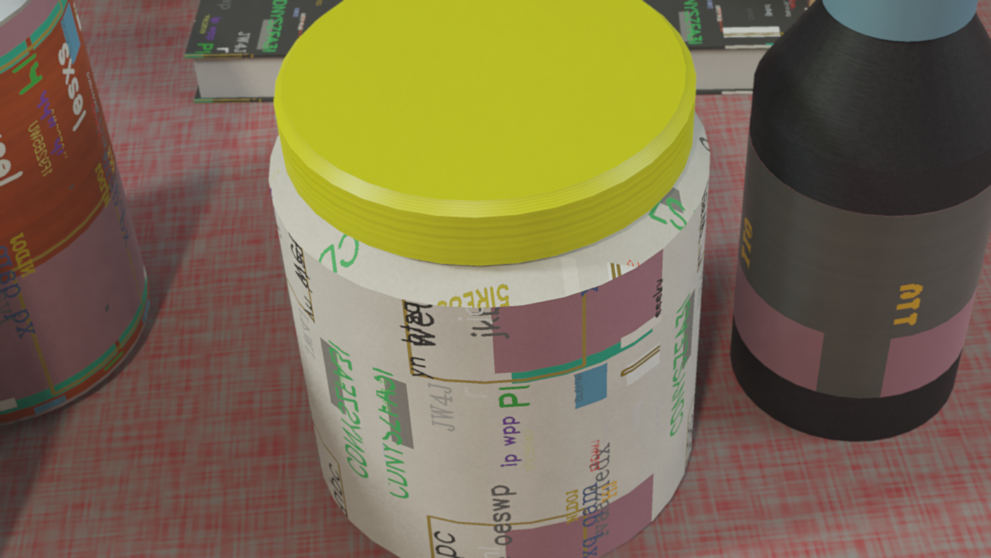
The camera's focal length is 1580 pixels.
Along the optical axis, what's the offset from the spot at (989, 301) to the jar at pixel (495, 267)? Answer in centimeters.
About -11.7 cm
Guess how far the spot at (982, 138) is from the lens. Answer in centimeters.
About 30.9 cm
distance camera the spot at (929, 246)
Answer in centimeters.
About 32.1 cm
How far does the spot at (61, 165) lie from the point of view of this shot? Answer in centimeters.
About 34.1 cm
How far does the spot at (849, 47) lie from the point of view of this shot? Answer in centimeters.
About 30.6 cm
